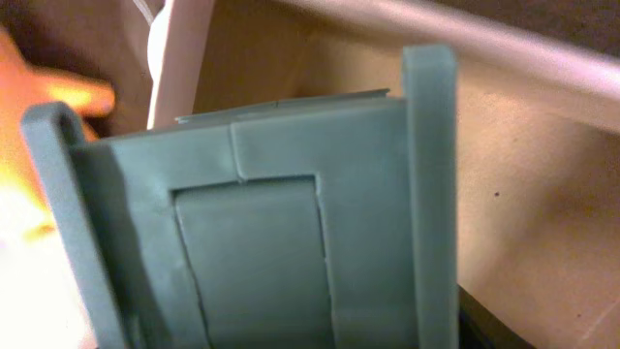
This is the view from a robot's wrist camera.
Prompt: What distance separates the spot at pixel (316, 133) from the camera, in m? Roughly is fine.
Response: I'd say 0.05 m.

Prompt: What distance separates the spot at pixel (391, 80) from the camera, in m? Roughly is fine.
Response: I'd say 0.15 m.

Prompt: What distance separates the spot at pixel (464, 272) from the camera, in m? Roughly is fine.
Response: I'd say 0.16 m.

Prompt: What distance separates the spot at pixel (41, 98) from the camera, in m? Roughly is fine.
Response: I'd say 0.17 m.

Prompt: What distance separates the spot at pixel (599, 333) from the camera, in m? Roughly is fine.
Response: I'd say 0.15 m.

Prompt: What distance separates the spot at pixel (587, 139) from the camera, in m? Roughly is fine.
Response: I'd say 0.14 m.

